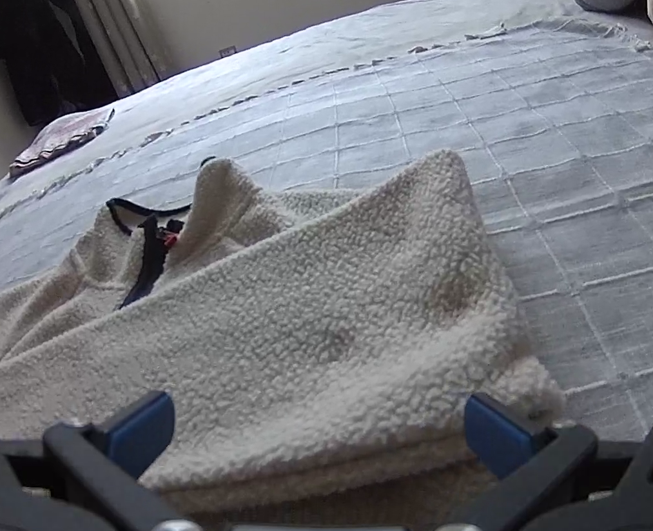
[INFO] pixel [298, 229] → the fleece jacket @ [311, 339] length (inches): 4
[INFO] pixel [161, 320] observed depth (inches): 12
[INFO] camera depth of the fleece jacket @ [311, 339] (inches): 9
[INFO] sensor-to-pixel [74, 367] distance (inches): 11
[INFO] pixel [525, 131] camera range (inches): 16
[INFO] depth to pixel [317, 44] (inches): 40
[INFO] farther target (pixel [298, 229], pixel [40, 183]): pixel [40, 183]
